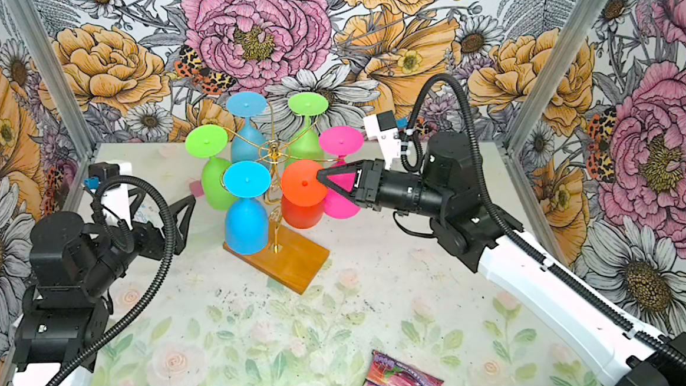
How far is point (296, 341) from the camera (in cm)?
89.8
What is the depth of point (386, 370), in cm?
83.2
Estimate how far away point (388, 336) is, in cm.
90.4
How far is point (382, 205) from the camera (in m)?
0.668
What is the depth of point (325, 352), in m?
0.881
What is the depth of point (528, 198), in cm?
119.2
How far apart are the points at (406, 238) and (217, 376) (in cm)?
46.5
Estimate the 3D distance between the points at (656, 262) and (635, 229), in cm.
7.4
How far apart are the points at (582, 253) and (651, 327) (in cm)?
64.9
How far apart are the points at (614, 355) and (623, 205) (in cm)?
59.7
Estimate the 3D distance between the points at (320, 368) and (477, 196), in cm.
46.3
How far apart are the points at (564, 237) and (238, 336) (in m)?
0.809
